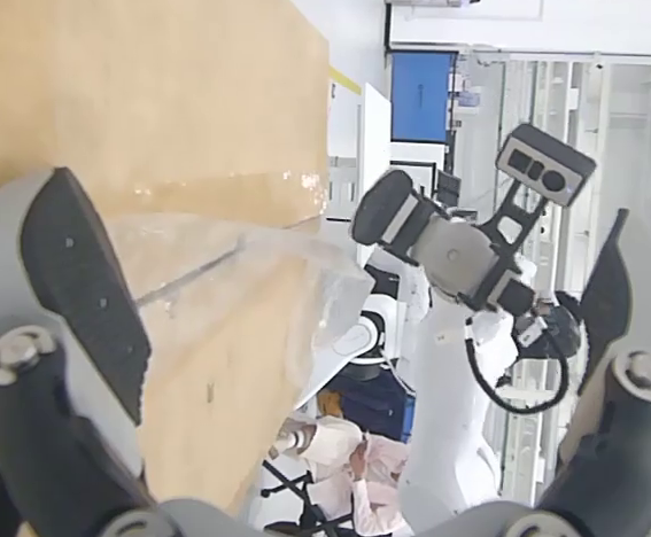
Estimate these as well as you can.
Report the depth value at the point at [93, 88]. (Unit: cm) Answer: 12.0 centimetres.
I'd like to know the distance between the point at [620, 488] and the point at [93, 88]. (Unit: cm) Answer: 12.2 centimetres.
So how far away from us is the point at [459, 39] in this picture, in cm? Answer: 615.5 centimetres.
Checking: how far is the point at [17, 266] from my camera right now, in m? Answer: 0.085 metres.
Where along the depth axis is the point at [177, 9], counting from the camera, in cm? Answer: 15.2 centimetres.
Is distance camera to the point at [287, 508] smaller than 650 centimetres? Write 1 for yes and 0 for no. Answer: 1
